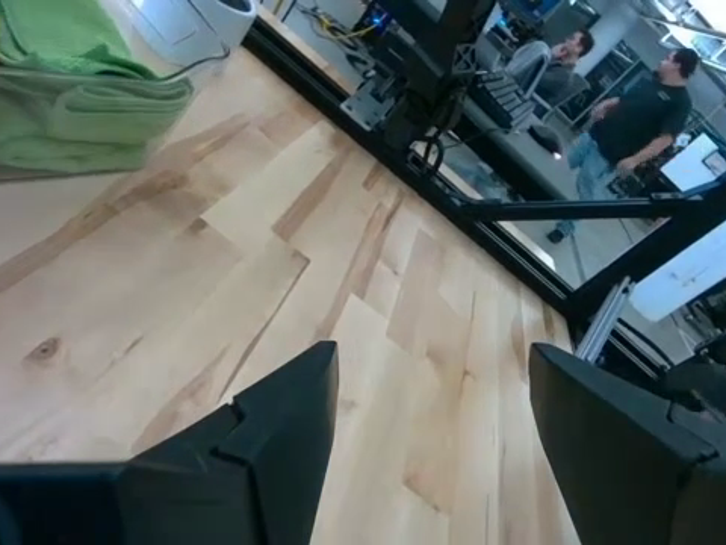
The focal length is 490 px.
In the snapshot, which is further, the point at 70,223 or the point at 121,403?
the point at 70,223

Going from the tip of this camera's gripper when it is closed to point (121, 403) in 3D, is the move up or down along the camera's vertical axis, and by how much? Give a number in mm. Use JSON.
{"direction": "down", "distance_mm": 46}

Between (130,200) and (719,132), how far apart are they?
16.969ft

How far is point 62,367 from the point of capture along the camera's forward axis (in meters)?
0.24

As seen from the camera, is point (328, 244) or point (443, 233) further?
point (443, 233)

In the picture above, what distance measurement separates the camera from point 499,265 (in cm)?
68.3

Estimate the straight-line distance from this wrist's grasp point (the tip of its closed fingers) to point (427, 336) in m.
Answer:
0.35

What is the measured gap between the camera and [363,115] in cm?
65.9

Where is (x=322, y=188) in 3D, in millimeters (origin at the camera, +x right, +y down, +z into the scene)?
(-41, -87, 515)

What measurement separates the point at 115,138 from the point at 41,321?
122 mm

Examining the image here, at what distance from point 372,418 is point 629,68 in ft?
14.99

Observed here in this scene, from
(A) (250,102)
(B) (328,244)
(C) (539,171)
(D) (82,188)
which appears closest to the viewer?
(D) (82,188)

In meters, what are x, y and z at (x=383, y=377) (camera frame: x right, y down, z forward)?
(0.016, 0.082, 0.382)

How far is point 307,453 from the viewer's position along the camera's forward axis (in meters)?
0.08

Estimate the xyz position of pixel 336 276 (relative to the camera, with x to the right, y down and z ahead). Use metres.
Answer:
(-0.023, 0.003, 0.431)

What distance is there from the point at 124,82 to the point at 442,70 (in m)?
0.39

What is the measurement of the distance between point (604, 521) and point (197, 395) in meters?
0.24

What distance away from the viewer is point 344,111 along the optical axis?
638 mm

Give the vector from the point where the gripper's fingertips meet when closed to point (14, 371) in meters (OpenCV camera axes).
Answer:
(-0.176, 0.025, 0.122)

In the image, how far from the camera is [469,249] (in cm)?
65.3

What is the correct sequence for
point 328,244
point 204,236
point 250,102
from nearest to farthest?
point 204,236 < point 328,244 < point 250,102

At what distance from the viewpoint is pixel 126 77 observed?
0.933 ft

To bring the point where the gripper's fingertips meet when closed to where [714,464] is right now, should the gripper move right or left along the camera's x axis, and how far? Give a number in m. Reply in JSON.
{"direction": "right", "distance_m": 0.025}

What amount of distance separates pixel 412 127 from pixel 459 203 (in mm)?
119

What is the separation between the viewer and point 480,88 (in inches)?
36.83

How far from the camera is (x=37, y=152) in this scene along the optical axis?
11.33 inches

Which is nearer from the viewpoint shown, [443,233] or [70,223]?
[70,223]
